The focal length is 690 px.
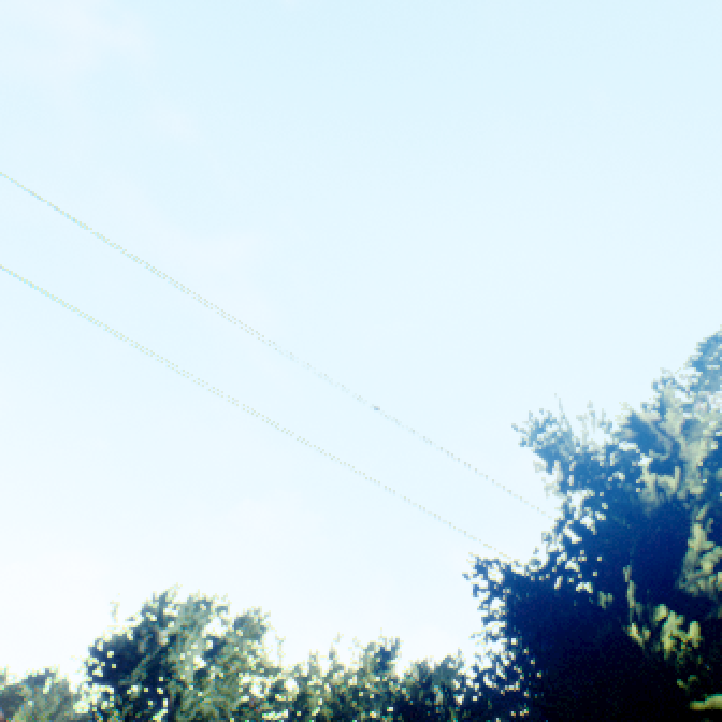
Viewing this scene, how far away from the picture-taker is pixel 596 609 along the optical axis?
871cm

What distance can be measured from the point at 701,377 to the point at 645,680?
673 cm

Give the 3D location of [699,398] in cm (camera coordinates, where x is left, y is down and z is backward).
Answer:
(-723, 81, -1389)

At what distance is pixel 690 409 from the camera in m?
13.8

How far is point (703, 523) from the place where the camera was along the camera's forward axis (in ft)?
29.2

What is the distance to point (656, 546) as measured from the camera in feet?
29.8

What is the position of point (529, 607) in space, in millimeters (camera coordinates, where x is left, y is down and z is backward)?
(-3388, 4666, -13786)

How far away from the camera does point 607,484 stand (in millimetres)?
14167

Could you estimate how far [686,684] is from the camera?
7561 mm

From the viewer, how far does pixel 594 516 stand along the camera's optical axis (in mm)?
14598

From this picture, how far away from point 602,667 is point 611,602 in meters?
1.17

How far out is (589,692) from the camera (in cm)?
856

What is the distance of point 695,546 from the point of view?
27.4 ft

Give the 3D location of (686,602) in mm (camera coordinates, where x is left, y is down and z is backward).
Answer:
(-4305, 3125, -8958)

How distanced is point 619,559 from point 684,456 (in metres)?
2.15
